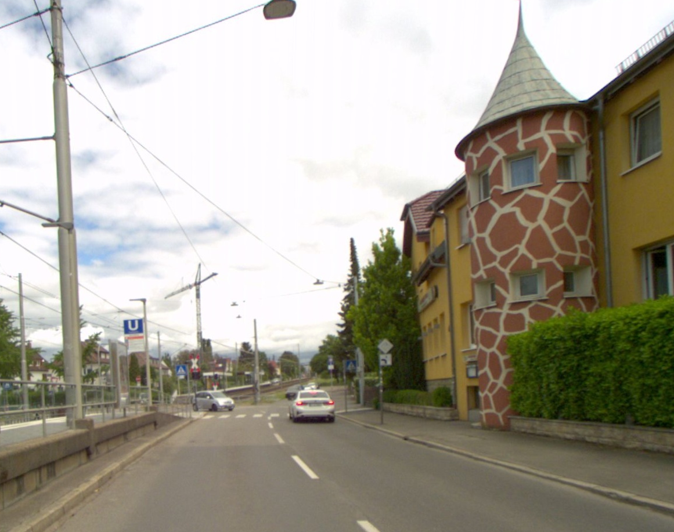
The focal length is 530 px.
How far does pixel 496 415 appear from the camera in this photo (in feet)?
50.7

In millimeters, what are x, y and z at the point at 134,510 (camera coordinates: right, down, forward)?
(-2753, 3315, 6454)

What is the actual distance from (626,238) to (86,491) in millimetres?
13953

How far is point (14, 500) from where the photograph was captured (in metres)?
5.48

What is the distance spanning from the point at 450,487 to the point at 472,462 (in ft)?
8.99

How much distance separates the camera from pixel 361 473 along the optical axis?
33.5ft

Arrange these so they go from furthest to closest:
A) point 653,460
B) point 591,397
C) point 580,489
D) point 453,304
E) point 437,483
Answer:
point 453,304 > point 591,397 > point 653,460 > point 437,483 > point 580,489

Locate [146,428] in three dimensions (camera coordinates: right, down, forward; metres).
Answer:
(-6.02, 5.00, 15.51)

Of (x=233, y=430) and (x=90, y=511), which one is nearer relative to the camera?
(x=90, y=511)

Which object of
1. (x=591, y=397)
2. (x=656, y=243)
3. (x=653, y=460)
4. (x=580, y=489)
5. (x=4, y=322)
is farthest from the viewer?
(x=4, y=322)

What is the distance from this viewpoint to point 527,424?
14.3 m

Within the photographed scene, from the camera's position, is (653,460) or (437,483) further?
(653,460)

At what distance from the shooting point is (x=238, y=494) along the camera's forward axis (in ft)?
25.8

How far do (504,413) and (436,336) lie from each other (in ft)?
29.7

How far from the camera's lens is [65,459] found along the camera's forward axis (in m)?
7.51

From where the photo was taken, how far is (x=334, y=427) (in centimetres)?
2134

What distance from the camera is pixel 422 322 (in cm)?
2801

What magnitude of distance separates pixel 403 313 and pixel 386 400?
4.59 m

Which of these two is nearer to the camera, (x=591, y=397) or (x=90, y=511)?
(x=90, y=511)

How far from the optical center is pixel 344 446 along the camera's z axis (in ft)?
48.2

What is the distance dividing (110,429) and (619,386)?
10301 mm

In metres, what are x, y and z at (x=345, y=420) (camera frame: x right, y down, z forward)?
(0.42, 7.27, 25.18)

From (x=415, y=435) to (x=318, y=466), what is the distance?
624 centimetres
